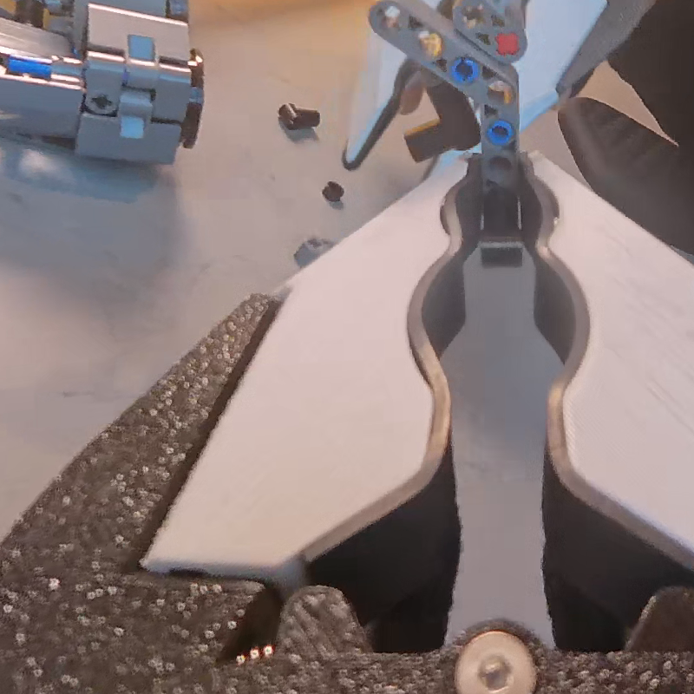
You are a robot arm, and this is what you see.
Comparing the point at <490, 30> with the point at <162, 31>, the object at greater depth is the point at <162, 31>.
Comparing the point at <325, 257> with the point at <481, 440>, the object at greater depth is the point at <481, 440>.
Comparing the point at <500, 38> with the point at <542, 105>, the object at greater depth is the point at <542, 105>.
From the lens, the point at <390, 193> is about 11.6 inches away.
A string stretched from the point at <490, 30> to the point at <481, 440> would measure 5.9 inches.
